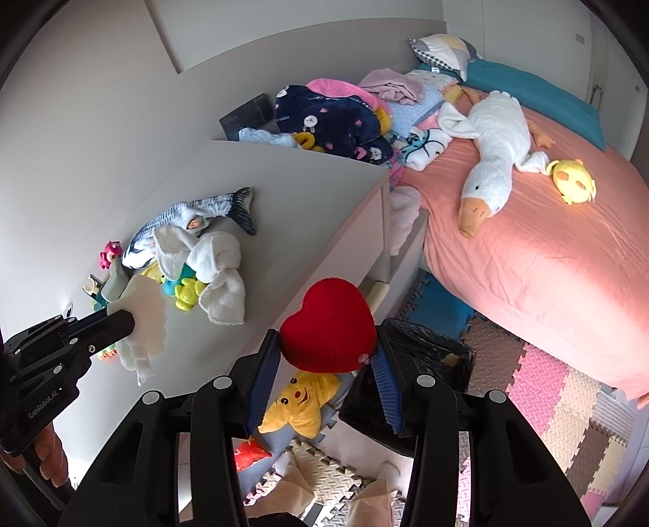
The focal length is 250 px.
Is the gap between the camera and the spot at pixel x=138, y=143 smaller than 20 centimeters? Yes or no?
no
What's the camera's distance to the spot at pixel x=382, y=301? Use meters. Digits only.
0.593
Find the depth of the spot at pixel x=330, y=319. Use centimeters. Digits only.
10.6
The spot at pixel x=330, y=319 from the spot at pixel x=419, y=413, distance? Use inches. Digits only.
2.2
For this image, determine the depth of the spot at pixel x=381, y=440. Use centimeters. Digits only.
56.4
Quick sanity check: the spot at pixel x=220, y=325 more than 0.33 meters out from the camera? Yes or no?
no
